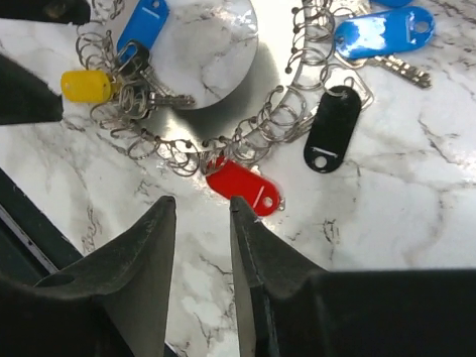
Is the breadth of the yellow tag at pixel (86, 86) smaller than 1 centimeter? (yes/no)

No

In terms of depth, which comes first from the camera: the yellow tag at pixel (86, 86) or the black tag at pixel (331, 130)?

black tag

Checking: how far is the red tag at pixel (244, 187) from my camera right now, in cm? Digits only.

23.1

